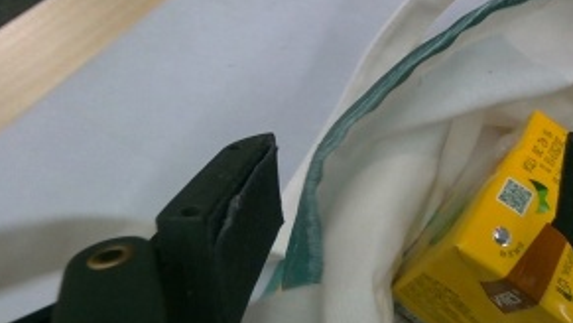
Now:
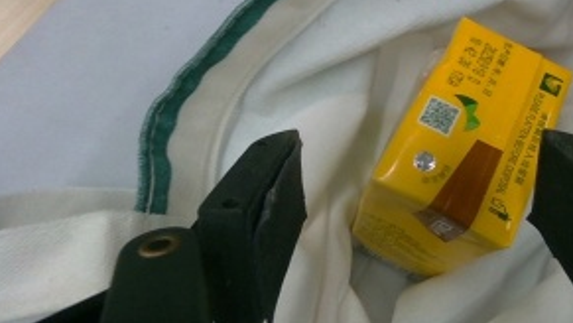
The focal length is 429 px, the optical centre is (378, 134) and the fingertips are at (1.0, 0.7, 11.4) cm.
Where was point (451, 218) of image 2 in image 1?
[523, 292]
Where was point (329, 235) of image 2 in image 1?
[379, 289]
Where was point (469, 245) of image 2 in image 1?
[529, 319]
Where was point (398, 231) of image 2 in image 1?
[452, 296]
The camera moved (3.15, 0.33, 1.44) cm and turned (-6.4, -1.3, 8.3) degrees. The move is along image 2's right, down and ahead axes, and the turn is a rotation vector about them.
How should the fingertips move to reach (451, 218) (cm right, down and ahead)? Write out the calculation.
Match in image 1: (523, 292)
Lens distortion: small
Corrected for the turn = (523, 292) rotated by (6.4, 1.3, -8.3) degrees = (547, 218)
Parallax in x = 547 - 451 = 96 px
Pixels from centre = 547 - 378 = 169 px
Depth = (focal length * move right - pixels from centre * move ahead) / parallax = (429 * 3.15 - 169 * 1.44) / 96 = (1351.35 - 243.36) / 96 = 1107.99 / 96 = 11.5 cm
Right of the camera = (x - centre x) * depth / focal length = (451 - 378) * 11.5 / 429 = 2.0 cm
Down from the camera = (y - centre y) * depth / focal length = (218 - 134) * 11.5 / 429 = 2.3 cm
From the fingertips = (right, down, depth) - fingertips = (2.0, 2.3, 11.5) - (1.0, 0.7, 11.4) = (1.0, 1.6, 0.1) cm
Between the fingers? maybe
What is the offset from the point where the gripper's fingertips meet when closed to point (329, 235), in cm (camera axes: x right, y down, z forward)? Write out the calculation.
Match in image 1: (379, 289)
Lens distortion: small
Corrected for the turn = (379, 289) rotated by (6.4, 1.3, -8.3) degrees = (407, 235)
Parallax in x = 407 - 329 = 78 px
Pixels from centre = 407 - 378 = 29 px
Depth = (focal length * move right - pixels from centre * move ahead) / parallax = (429 * 3.15 - 29 * 1.44) / 78 = (1351.35 - 41.76) / 78 = 1309.59 / 78 = 16.8 cm
Right of the camera = (x - centre x) * depth / focal length = (329 - 378) * 16.8 / 429 = -1.9 cm
Down from the camera = (y - centre y) * depth / focal length = (235 - 134) * 16.8 / 429 = 4.0 cm
From the fingertips = (right, down, depth) - fingertips = (-1.9, 4.0, 16.8) - (1.0, 0.7, 11.4) = (-2.9, 3.3, 5.4) cm
Between the fingers? no
